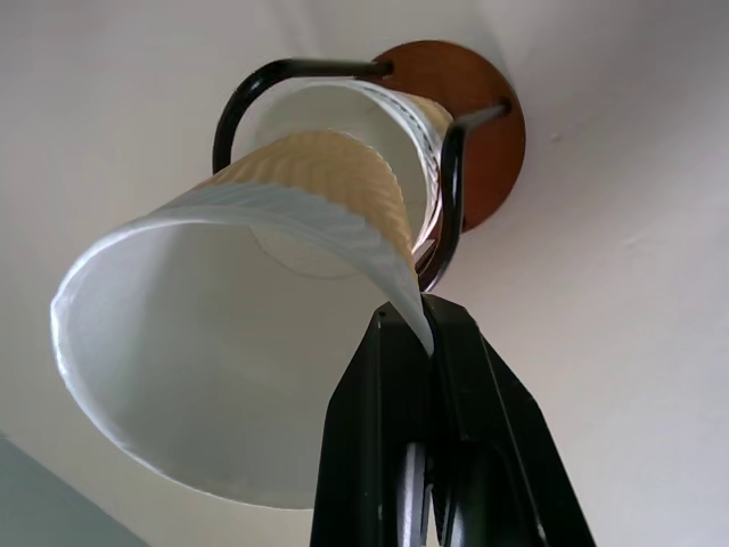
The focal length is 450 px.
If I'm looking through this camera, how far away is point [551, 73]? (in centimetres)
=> Looks like 21.7 cm.
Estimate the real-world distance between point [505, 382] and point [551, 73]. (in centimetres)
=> It's about 20.3 cm.
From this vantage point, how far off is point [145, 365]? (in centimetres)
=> It's 9.9 cm away.
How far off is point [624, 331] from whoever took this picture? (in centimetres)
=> Point [624, 331] sits about 25.3 cm away.
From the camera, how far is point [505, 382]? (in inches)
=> It's roughly 2.6 in from the lens.
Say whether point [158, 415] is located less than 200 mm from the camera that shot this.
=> yes
